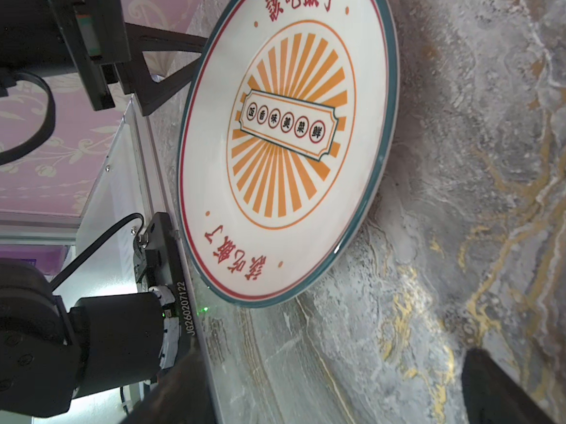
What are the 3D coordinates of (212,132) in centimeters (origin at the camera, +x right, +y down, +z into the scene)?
(-5.0, -5.6, 24.7)

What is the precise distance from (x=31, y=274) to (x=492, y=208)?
0.278 meters

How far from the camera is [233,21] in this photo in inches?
9.13

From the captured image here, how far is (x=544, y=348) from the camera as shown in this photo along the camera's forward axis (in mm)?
100

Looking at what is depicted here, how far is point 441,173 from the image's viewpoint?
0.428ft

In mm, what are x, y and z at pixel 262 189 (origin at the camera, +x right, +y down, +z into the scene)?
(-11, -14, 205)

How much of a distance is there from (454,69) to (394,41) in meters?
0.031

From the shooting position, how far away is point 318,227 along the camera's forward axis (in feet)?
0.525

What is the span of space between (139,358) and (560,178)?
0.278 meters

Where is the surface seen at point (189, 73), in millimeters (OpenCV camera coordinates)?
(-72, -104, 267)

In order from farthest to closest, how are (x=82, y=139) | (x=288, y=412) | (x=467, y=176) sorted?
1. (x=82, y=139)
2. (x=288, y=412)
3. (x=467, y=176)

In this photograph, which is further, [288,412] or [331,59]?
[288,412]

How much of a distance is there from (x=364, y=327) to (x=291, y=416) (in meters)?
0.071

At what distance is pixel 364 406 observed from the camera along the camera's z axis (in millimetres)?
153

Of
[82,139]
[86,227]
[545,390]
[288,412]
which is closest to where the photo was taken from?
[545,390]

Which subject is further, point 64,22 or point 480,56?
point 64,22

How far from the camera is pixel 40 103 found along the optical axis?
1.450ft

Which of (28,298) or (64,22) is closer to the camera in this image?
(64,22)

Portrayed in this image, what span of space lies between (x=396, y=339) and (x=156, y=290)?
0.710 ft

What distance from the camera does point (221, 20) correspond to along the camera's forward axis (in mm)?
238

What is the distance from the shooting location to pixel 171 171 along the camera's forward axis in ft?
1.128

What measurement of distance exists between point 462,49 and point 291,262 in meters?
0.121

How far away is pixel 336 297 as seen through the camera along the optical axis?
0.171m
